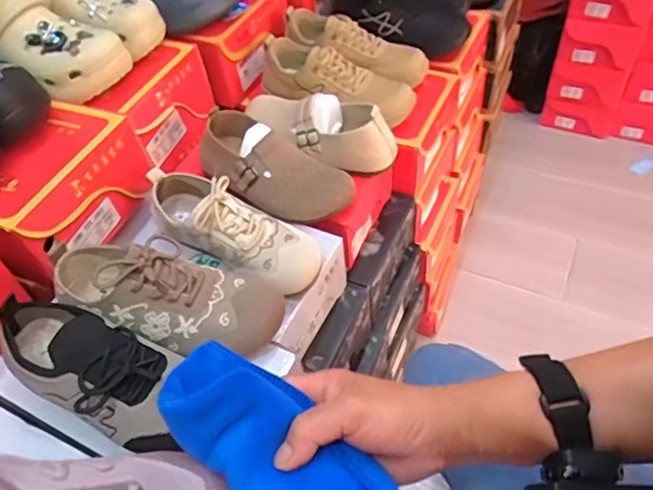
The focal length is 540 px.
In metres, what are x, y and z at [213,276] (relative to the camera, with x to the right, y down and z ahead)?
(-0.109, 0.030, 0.519)

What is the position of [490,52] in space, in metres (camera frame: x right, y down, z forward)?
(0.319, -0.374, 1.050)

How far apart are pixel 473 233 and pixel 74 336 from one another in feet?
3.35

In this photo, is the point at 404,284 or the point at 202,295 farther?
the point at 404,284

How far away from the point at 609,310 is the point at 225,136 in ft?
3.01

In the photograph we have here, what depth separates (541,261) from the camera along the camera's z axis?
126.3 centimetres

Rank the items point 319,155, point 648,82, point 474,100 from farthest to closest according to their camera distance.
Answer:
point 648,82 → point 474,100 → point 319,155

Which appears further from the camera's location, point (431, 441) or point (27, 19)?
point (27, 19)

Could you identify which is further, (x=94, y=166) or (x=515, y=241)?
(x=515, y=241)

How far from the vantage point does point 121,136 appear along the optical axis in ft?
2.02

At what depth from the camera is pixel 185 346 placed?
506mm

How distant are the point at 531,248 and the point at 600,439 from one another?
102.0 centimetres

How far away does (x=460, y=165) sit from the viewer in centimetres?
105.2

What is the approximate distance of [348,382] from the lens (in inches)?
13.62

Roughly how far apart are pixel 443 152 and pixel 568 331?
527 millimetres

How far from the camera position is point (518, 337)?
46.20 inches

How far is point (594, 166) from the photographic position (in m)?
1.46

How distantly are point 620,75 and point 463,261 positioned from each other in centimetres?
63.2

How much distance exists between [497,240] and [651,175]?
19.13 inches

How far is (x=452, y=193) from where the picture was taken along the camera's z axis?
39.86 inches

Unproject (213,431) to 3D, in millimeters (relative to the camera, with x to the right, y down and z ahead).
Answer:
(-67, 112, 324)

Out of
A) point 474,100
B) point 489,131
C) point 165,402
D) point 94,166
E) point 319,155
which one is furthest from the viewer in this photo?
point 489,131

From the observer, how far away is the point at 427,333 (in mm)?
1145
